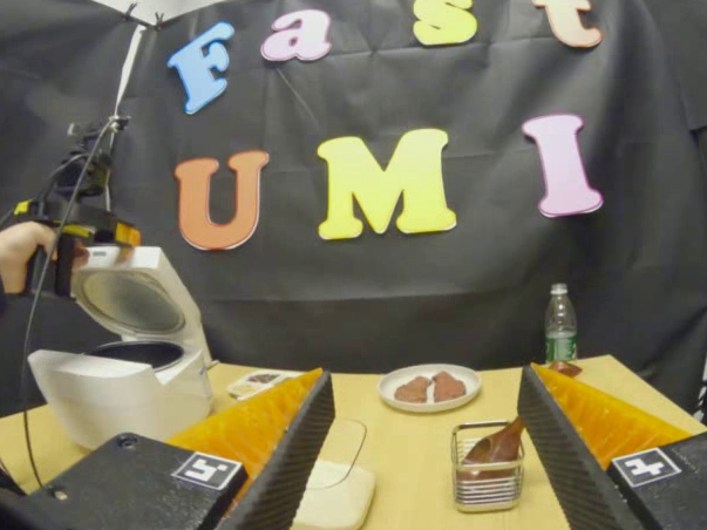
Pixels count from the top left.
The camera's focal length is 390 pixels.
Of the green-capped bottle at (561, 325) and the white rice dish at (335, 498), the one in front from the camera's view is the white rice dish.
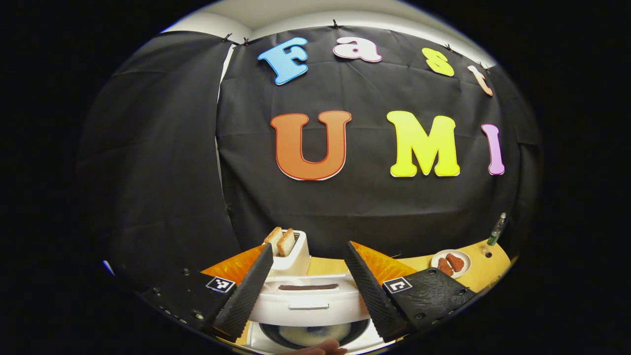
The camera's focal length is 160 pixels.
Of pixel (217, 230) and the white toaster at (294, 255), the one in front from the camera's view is the white toaster at (294, 255).
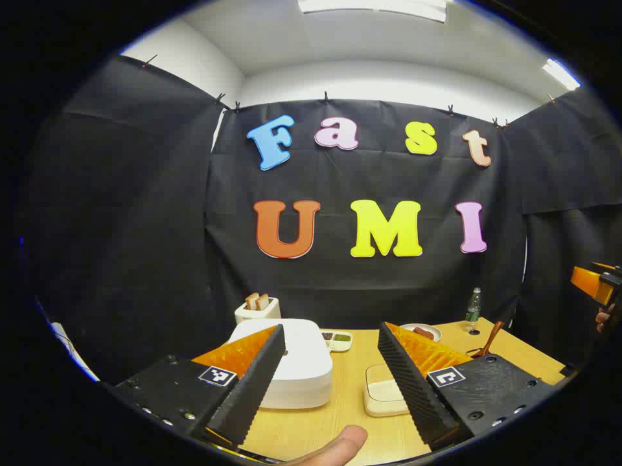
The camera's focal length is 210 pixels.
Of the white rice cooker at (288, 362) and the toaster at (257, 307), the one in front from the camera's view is the white rice cooker.
